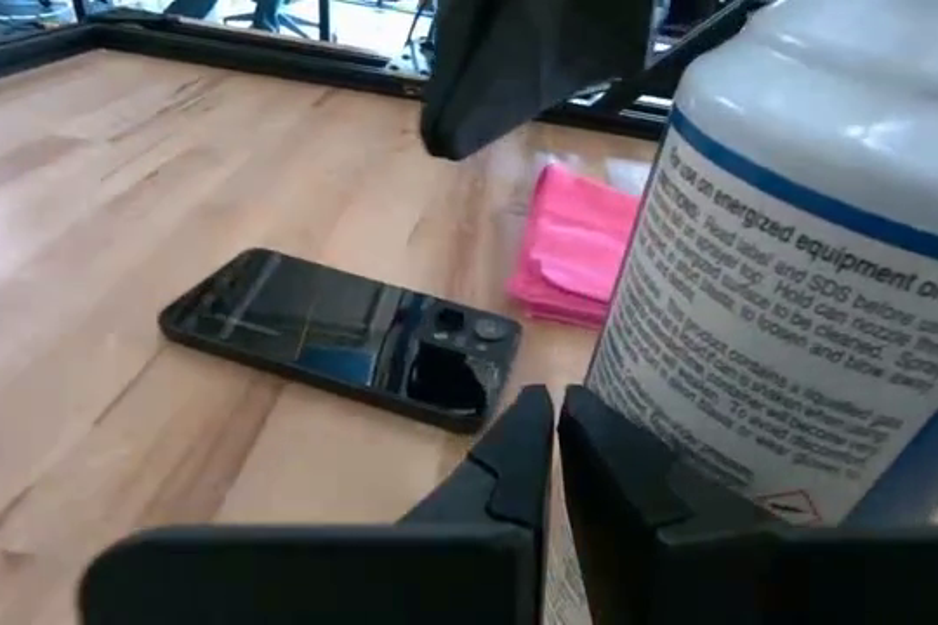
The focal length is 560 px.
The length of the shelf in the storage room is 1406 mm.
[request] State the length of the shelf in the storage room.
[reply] The shelf in the storage room is 1406 mm long.
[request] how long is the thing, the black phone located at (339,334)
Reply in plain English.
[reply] 6.0 in end to end.
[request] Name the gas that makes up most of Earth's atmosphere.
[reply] Nitrogen makes up most of Earth's atmosphere.
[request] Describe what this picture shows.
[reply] A black smartphone lies on a wooden tabletop near a folded pink cloth and a large white container with printed text, with black gripper fingers in the foreground.
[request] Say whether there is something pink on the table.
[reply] Yes, there is.
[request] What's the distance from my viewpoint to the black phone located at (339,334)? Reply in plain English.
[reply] 10.0 in.
